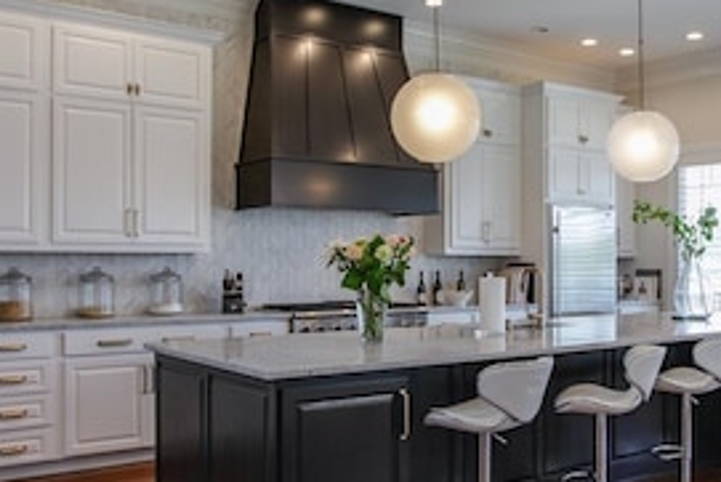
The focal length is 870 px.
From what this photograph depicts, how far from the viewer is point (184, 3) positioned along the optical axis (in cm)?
618

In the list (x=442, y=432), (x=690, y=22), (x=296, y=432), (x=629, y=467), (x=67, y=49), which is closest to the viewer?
(x=296, y=432)

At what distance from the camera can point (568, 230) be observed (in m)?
7.44

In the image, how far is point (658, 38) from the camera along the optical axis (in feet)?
24.2

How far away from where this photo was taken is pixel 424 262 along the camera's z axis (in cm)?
739

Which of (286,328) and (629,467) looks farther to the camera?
(286,328)

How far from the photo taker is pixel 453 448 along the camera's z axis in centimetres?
385

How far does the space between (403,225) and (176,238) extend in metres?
2.19

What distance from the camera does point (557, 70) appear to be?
8274 mm

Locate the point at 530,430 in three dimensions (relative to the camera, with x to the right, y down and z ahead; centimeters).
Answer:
(83, 91, 411)

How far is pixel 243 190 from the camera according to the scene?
20.5 feet

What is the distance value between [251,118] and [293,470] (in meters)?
3.64

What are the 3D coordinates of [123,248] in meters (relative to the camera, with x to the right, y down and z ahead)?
(-1.49, 0.06, 5.64)

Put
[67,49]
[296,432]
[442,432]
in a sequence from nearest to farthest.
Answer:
[296,432], [442,432], [67,49]

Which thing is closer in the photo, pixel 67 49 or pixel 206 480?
pixel 206 480

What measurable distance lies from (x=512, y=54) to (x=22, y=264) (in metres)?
4.52

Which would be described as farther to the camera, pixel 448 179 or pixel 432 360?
pixel 448 179

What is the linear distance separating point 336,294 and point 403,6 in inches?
88.3

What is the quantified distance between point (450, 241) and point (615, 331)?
2.79 meters

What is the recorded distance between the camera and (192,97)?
5.86 m

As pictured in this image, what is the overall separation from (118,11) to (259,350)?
10.6 feet

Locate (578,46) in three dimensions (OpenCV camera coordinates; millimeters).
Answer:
(1973, -1736, 7769)

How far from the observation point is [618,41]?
7.54 m
